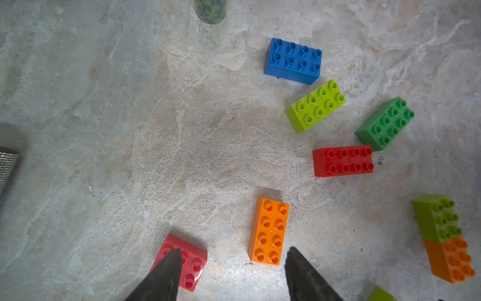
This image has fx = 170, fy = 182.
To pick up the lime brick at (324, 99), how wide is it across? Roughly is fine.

3 centimetres

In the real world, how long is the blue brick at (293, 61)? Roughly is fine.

6 centimetres

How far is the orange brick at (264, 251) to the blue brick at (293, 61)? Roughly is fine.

20 centimetres

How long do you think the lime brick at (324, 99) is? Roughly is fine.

7 centimetres

